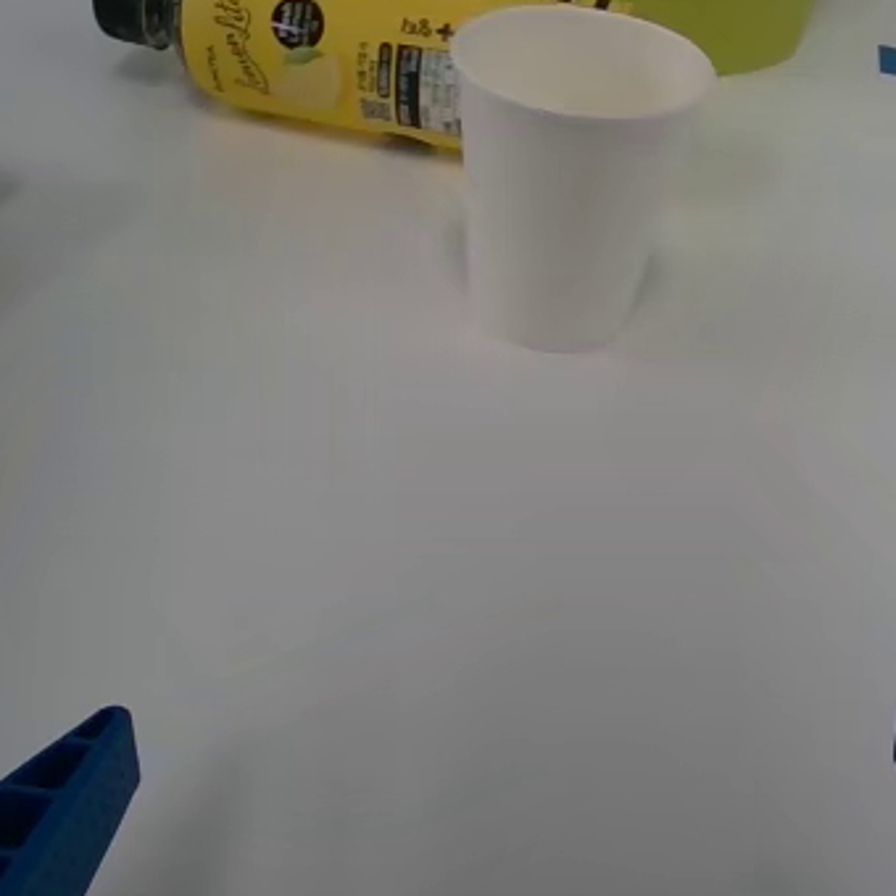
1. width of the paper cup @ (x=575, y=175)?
0.060 m
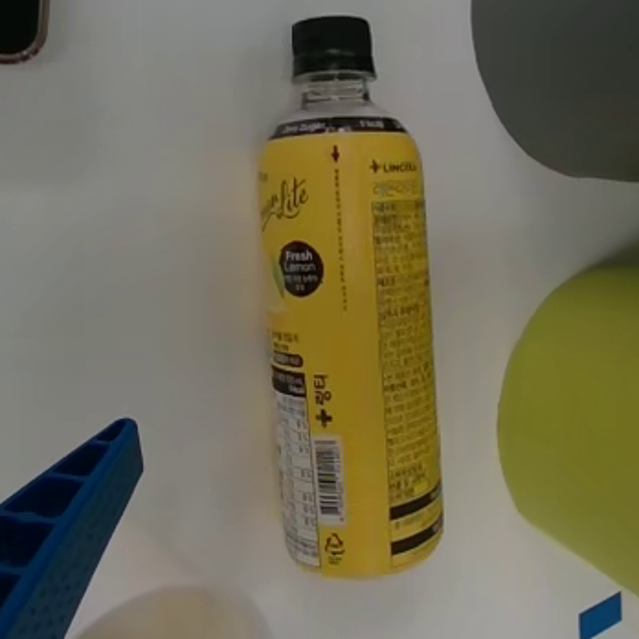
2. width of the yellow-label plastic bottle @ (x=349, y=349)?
0.059 m
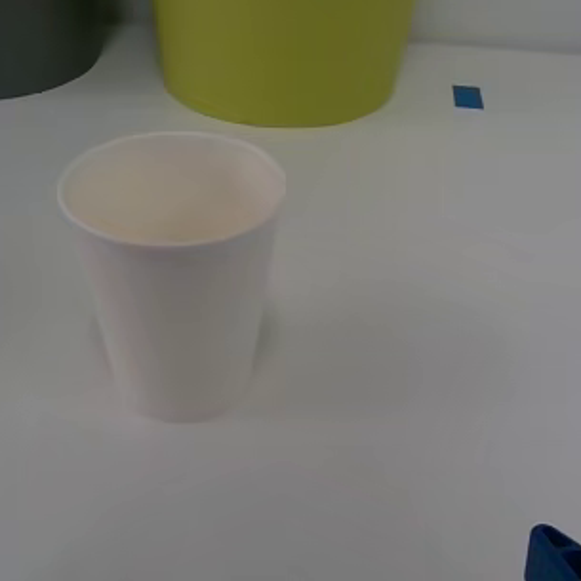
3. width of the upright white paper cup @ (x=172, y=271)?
0.061 m
